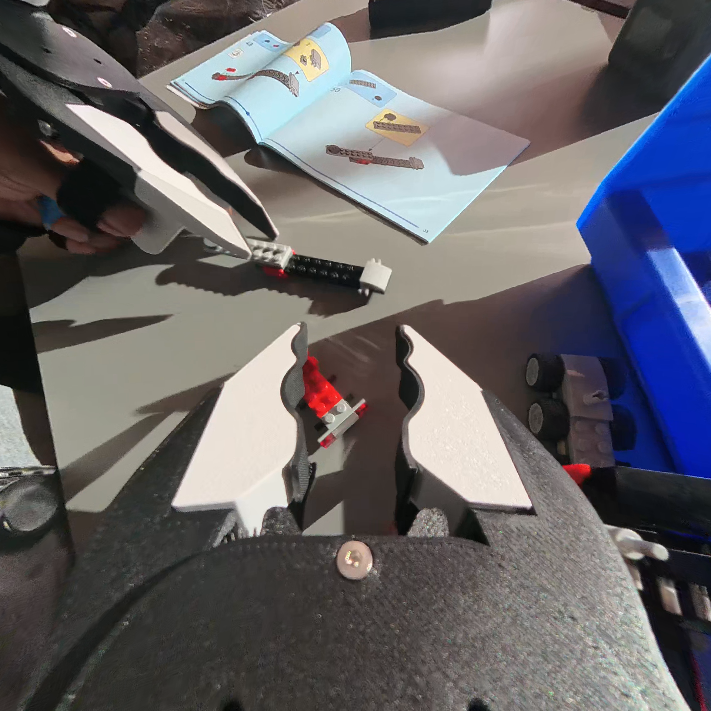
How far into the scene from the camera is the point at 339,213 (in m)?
0.230

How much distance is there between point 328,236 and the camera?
0.733 ft

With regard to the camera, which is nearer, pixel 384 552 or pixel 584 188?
pixel 384 552

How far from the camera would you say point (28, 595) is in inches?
5.40

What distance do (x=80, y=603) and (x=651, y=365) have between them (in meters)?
0.190

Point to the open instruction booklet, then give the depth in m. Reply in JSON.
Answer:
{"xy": [369, 146], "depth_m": 0.255}

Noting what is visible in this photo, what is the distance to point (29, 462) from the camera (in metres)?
0.180

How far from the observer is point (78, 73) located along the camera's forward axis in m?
0.155

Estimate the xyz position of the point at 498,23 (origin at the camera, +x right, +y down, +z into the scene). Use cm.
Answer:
(14.7, -34.0, 30.6)

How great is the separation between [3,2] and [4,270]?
196mm

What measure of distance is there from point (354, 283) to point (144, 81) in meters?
0.403

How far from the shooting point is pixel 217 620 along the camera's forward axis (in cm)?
4.3

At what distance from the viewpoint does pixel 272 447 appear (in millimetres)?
74

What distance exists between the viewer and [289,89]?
27.0cm

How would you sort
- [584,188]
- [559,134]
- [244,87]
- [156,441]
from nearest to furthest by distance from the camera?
[156,441] → [584,188] → [559,134] → [244,87]

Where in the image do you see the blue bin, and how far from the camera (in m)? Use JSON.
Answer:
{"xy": [654, 269], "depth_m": 0.124}

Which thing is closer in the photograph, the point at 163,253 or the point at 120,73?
the point at 120,73

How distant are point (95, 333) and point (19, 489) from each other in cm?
10.4

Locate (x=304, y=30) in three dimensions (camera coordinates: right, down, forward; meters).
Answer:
(-0.061, -0.385, 0.353)
